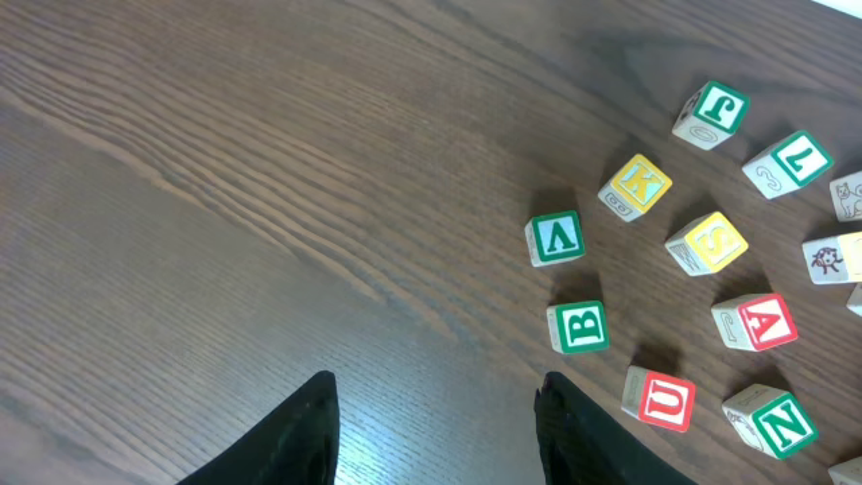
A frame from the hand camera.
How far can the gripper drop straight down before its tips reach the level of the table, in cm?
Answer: 21.5 centimeters
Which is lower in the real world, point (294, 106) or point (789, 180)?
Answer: Point (294, 106)
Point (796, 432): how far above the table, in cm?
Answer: 3.0 centimeters
